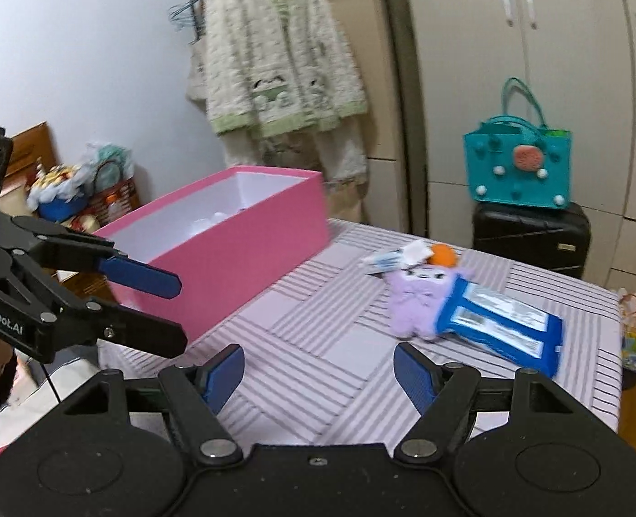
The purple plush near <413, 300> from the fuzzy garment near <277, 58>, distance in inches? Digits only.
37
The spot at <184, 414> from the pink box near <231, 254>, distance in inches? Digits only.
12
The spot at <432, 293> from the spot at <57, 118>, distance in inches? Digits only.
58
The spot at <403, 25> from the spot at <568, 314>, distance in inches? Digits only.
41
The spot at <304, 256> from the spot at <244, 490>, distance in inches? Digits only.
17
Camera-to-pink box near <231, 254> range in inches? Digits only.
15
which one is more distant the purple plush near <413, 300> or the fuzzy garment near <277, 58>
fuzzy garment
